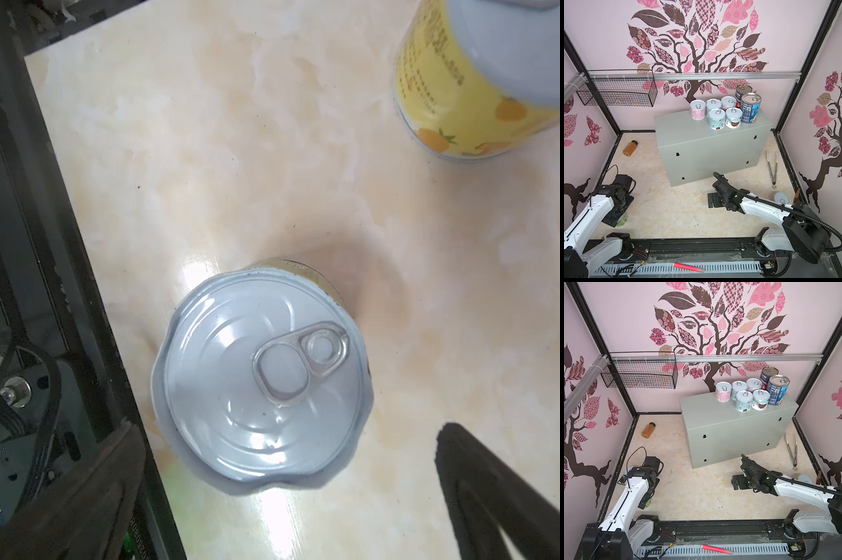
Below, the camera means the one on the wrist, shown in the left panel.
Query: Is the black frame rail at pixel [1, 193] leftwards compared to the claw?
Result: yes
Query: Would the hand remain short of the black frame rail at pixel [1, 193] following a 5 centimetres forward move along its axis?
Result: yes
